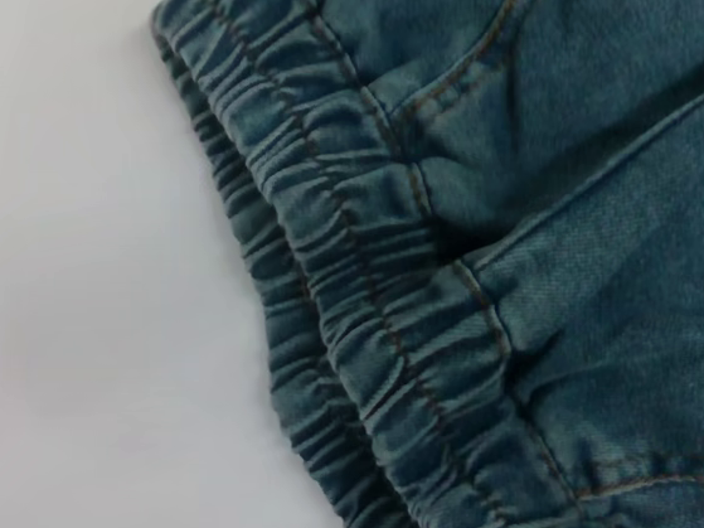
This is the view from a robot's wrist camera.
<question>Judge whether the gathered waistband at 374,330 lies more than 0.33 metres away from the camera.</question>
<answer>No.</answer>
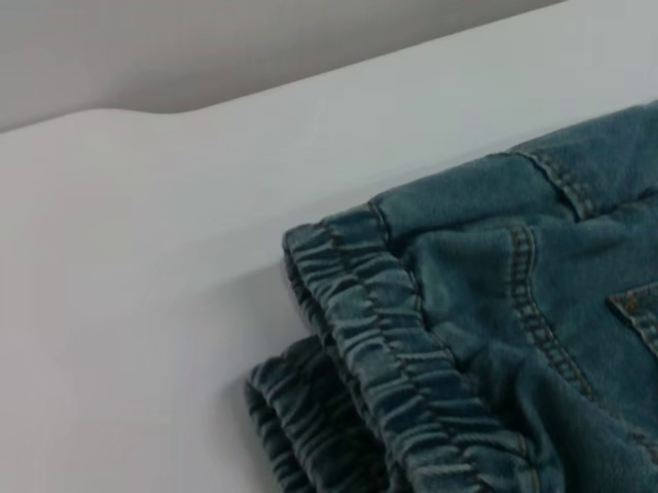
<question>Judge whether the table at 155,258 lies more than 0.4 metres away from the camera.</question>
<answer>No.</answer>
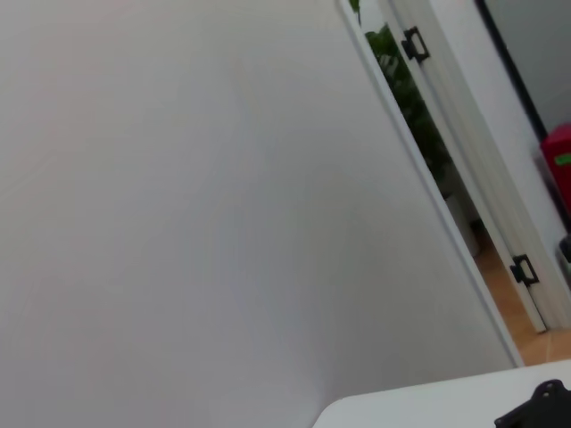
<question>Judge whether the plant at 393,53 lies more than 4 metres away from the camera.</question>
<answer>No.</answer>
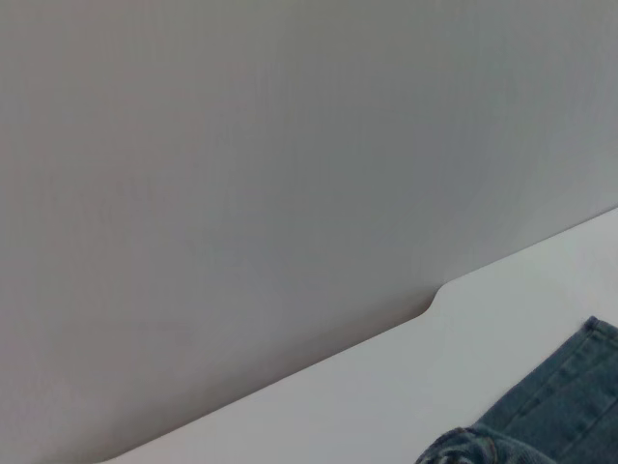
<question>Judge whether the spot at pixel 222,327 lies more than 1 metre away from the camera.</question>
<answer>No.</answer>
